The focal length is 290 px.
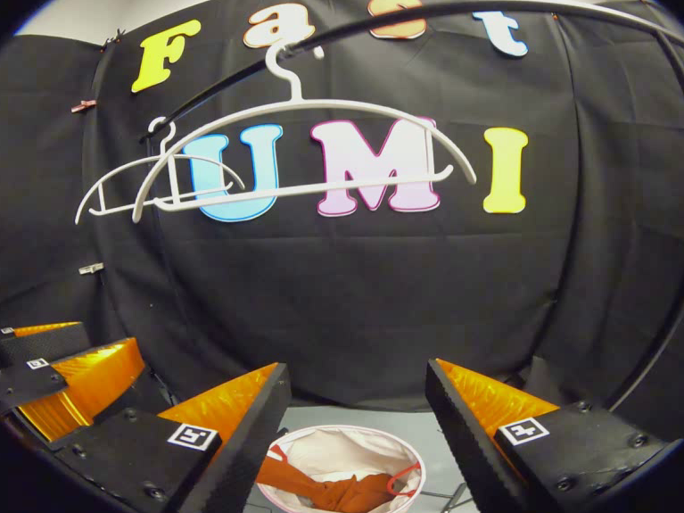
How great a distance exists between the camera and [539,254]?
80.9cm

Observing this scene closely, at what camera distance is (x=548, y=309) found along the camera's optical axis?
89.6cm

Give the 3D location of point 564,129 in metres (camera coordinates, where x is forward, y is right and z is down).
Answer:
(0.669, 0.768, -0.483)

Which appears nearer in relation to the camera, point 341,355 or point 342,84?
point 342,84

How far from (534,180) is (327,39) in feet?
2.699

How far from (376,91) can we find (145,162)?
78.1 cm

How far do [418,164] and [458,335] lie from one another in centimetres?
66.9

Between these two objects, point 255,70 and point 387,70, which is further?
point 387,70

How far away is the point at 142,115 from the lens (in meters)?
0.666

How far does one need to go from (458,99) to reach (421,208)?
0.399 metres

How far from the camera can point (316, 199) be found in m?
0.762

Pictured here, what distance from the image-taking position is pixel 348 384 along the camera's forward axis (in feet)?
3.399

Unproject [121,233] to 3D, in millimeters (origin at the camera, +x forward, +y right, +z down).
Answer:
(786, -781, -76)

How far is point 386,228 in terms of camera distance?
783 millimetres

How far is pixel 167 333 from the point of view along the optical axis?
2.991 ft

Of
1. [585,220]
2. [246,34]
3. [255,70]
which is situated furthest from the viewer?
[585,220]

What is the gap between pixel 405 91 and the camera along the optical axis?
668 millimetres

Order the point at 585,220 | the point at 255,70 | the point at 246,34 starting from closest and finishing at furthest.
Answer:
the point at 255,70, the point at 246,34, the point at 585,220

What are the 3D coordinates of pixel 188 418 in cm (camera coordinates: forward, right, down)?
(8.1, -5.9, 7.2)

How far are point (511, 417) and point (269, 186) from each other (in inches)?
30.31

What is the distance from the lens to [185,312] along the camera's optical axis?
0.904 m

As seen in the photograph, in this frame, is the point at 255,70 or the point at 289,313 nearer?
the point at 255,70

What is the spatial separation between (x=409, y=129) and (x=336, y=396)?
1145 millimetres
